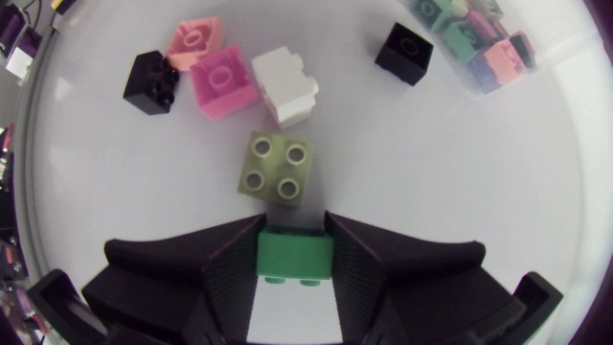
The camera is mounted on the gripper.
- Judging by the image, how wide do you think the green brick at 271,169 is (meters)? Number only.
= 0.030
